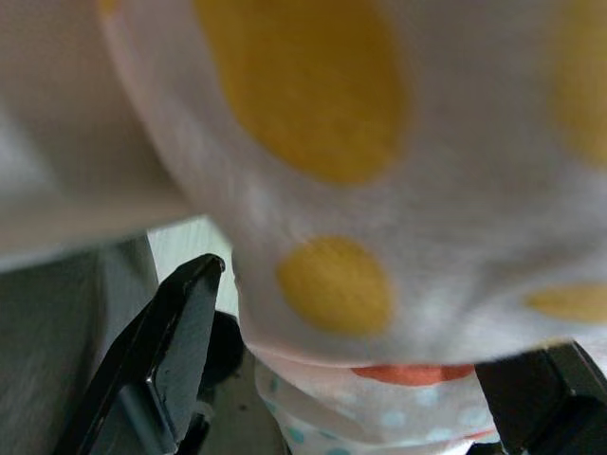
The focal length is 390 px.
<question>Along the viewing direction, how far away is the surface at (270,85)?
(A) 0.124m (B) 0.057m (C) 0.026m</question>
<answer>(B) 0.057m</answer>
<question>Give me the range from the camera to the surface at (434,386).
(A) 0.023m (B) 0.104m (C) 0.049m</question>
<answer>(B) 0.104m</answer>
<question>What's the distance from my viewpoint to the surface at (165,415)?
(A) 0.026m (B) 0.074m (C) 0.044m</question>
<answer>(B) 0.074m</answer>
<question>Compute the depth of the surface at (158,299) in camera coordinates.
(A) 0.022m (B) 0.043m (C) 0.084m</question>
<answer>(C) 0.084m</answer>
<question>Kindly provide the distance between the surface at (165,415) and the surface at (158,299).
(A) 0.011m (B) 0.024m</question>
<answer>(B) 0.024m</answer>
<question>Give me the range from the camera to the surface at (360,373).
(A) 0.219m (B) 0.101m</question>
<answer>(B) 0.101m</answer>
<question>Give me the depth of the surface at (455,390).
(A) 0.034m (B) 0.181m (C) 0.059m (D) 0.103m</question>
<answer>(D) 0.103m</answer>
